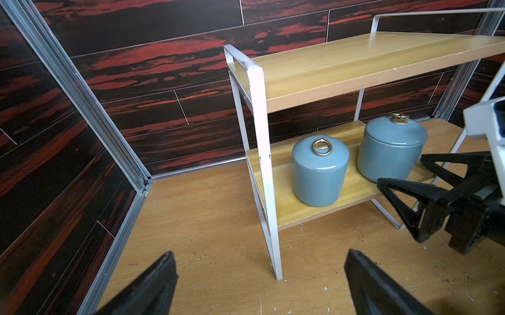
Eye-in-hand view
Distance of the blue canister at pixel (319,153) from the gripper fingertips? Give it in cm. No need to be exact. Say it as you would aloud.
Sixteen centimetres
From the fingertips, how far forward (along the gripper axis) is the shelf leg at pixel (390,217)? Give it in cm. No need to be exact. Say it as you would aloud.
Twenty-four centimetres
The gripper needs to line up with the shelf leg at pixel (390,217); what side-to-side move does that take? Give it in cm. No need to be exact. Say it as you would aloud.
Right thirty centimetres
